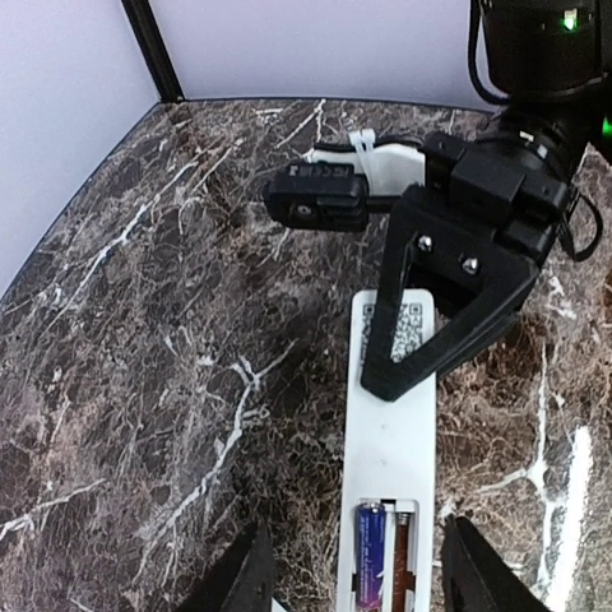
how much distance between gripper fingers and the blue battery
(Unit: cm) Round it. 6 cm, roughly.
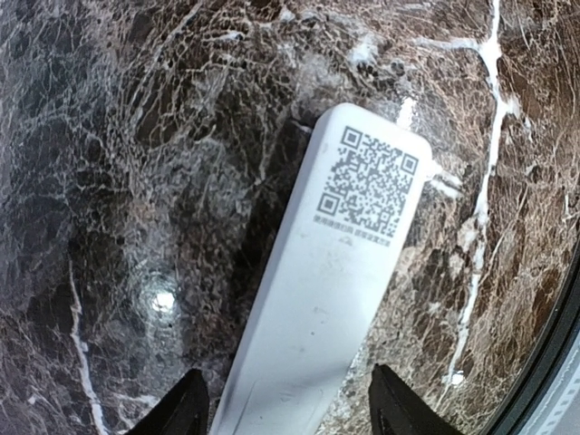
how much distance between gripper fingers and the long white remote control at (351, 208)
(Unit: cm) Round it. 6 cm, roughly.
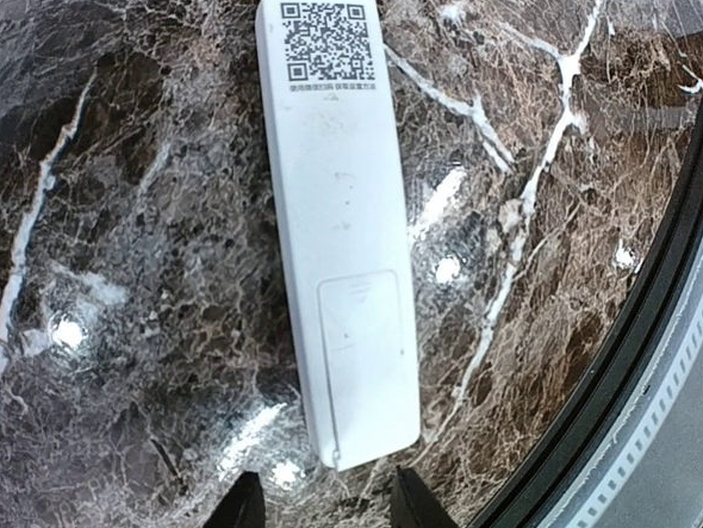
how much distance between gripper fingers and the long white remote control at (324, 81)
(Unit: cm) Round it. 11 cm, roughly.
